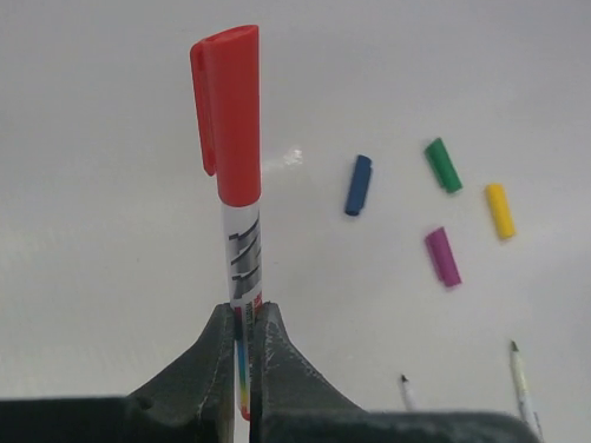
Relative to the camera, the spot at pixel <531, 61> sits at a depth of 16 inches.
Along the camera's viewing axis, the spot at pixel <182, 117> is 12 inches out.
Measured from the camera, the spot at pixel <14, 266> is 9 inches away.
